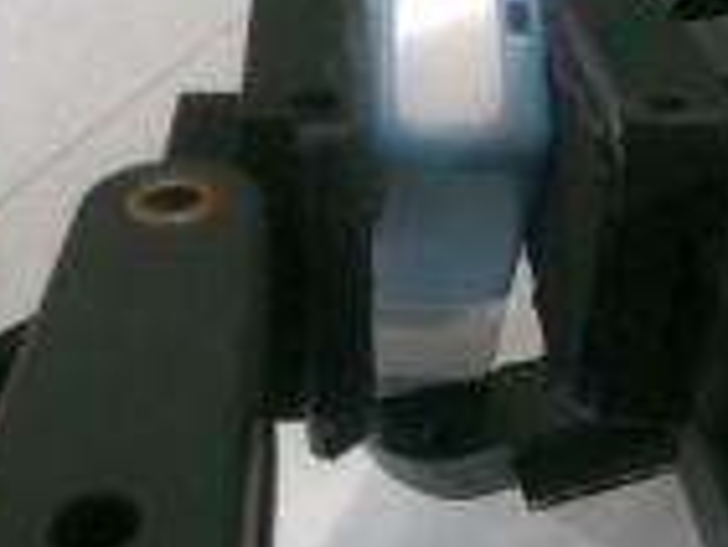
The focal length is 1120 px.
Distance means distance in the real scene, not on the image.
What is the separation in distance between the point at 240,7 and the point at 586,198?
0.20 metres

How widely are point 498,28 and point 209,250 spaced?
0.133 ft

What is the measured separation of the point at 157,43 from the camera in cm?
25.8

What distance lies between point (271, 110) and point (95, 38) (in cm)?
18.4

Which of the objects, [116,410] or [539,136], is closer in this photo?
[116,410]

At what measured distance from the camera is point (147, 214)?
0.253 feet

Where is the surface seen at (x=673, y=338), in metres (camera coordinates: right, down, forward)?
(0.025, 0.005, 0.091)

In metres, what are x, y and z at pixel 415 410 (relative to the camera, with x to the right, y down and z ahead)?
(0.006, 0.015, 0.132)

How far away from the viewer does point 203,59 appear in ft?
0.84

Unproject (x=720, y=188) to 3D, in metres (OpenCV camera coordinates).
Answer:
(0.027, -0.007, 0.084)

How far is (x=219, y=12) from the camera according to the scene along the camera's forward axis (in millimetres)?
269

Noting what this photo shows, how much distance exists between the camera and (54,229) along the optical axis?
8.63 inches

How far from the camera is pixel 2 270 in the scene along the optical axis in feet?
0.69

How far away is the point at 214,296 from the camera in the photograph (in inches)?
2.73

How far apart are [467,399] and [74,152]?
0.429ft

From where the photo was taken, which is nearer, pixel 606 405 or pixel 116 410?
pixel 116 410

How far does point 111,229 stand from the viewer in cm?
7.5

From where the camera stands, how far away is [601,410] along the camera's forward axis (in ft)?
0.31

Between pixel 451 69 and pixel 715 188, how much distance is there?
1.04 inches

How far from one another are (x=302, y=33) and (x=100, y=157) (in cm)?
14.8
